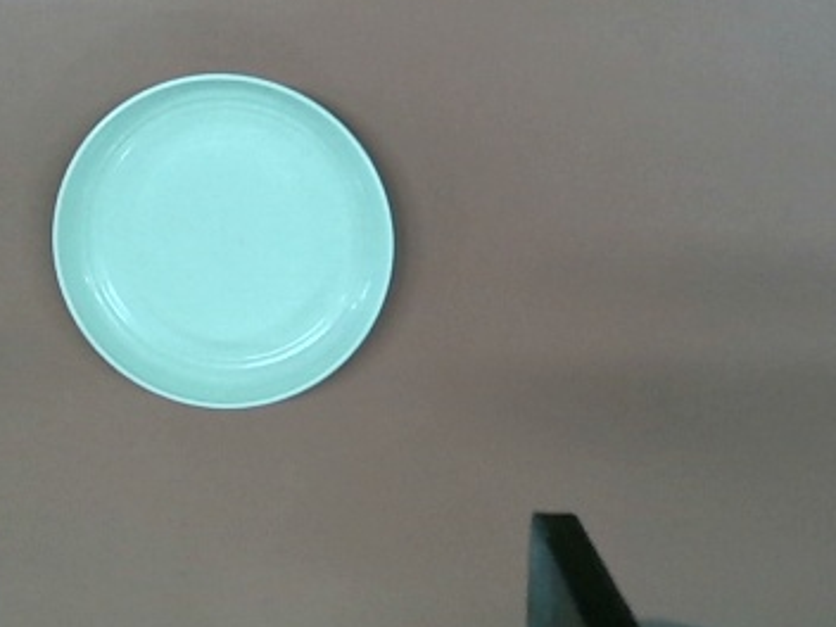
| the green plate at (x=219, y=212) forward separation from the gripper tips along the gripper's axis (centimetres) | 39 |
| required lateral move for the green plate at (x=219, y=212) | left |
